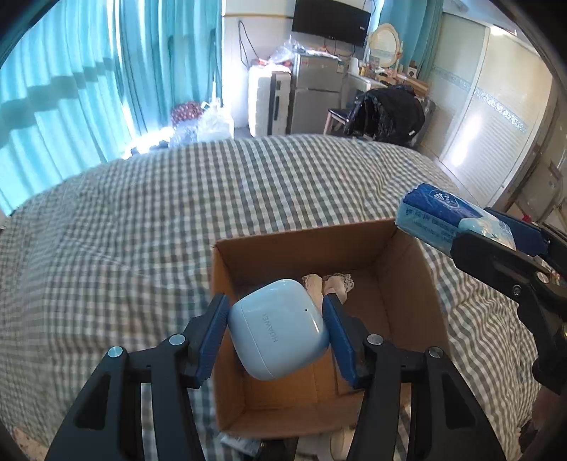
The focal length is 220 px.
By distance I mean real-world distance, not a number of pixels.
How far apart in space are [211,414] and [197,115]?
1967 millimetres

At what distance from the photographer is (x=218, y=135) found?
1.33m

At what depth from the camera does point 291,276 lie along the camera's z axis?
287mm

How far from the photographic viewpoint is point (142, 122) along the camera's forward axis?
5.094ft

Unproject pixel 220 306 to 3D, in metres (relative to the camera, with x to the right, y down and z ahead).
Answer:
(-0.026, 0.030, 0.100)

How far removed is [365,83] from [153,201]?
1883mm

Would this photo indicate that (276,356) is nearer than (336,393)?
Yes

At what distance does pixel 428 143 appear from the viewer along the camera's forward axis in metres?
1.89

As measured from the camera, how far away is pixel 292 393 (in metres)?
0.21

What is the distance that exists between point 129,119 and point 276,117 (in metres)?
1.36

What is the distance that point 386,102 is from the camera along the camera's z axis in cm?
87.6

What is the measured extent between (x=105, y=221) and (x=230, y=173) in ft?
0.85

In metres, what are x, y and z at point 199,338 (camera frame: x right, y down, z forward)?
(-0.029, 0.037, 0.075)

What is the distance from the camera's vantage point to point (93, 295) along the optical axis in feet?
0.71

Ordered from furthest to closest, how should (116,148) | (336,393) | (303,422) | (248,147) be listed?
(116,148) → (248,147) → (336,393) → (303,422)

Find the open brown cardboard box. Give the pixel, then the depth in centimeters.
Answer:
(403, 284), 22.5 centimeters

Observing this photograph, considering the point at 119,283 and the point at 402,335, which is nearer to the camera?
the point at 402,335

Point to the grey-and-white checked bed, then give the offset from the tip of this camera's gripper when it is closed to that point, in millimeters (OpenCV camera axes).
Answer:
(142, 230), offset (-221, -56, 186)

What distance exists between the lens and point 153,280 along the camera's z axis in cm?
26.9
